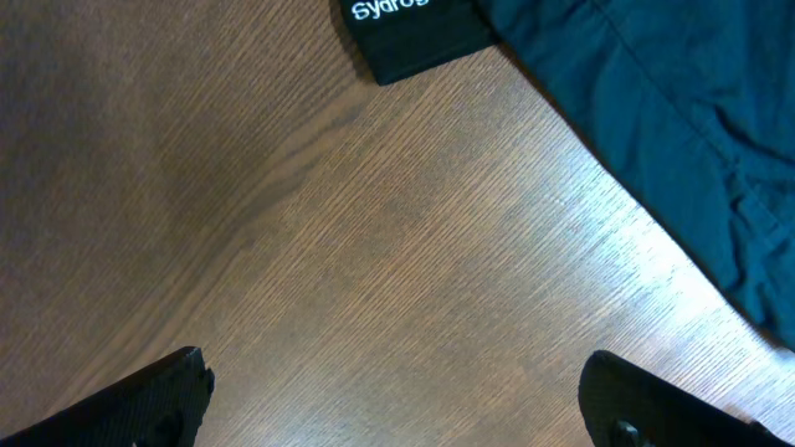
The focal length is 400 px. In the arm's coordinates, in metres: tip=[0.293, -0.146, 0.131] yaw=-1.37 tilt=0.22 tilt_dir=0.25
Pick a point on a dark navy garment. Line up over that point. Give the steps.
Dark navy garment: pixel (663, 72)
Where the gripper would land: (397, 231)
Offset right in the picture ≈ 0.142 m
Offset up in the picture ≈ 0.089 m
Picture right, in the arm's axes = (cos(yaw), sin(yaw)) = (cos(-1.37), sin(-1.37)) = (0.199, -0.980)
Picture up, in the arm's axes = (-sin(yaw), cos(yaw)) = (0.980, 0.199)
Move = offset right · picture right + offset up · picture up = 0.142 · (0.199, -0.980) + 0.089 · (0.980, 0.199) = (0.115, -0.121) m
Goal = tip + move = (0.293, -0.146) + (0.115, -0.121) = (0.408, -0.267) m
Length of the move = √(0.115² + (-0.121)²) = 0.167 m
Already lined up (within 0.02 m)? 0.167 ≥ 0.02, so no
